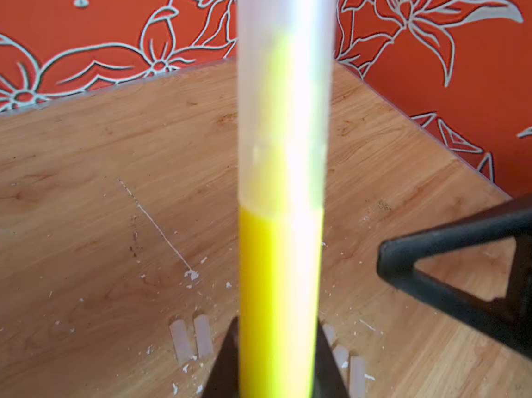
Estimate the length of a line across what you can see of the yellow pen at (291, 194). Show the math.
Actual size: about 1.4 cm
Edge pixels: (238, 194), (323, 194)
Apparent size = 323 - 238 = 85 px
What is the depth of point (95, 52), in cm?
54.5
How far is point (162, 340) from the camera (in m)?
0.33
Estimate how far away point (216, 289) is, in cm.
37.5
